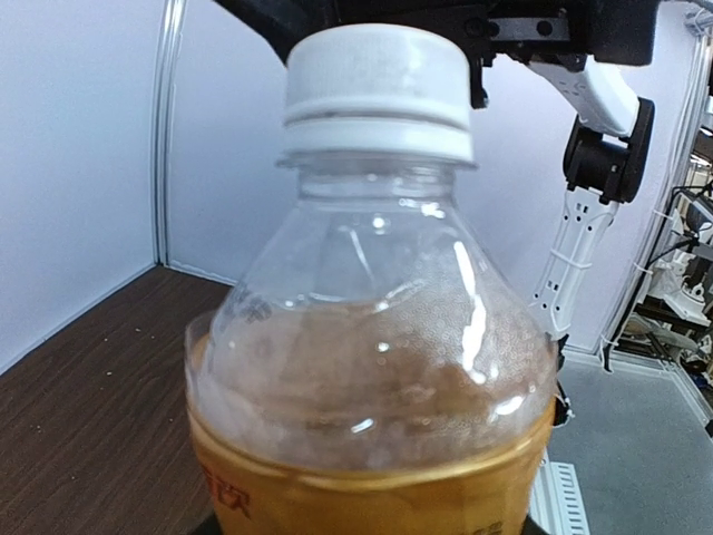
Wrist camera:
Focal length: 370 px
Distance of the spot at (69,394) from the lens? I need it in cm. Approx. 38.8 cm.
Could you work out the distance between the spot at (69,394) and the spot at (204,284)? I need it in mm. Approx. 378 mm.
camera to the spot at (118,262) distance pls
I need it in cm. Approx. 66.0 cm.
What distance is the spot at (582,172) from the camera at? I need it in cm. Approx. 37.9 cm.
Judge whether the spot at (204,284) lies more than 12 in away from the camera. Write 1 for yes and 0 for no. 1
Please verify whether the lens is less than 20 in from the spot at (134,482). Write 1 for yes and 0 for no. 1
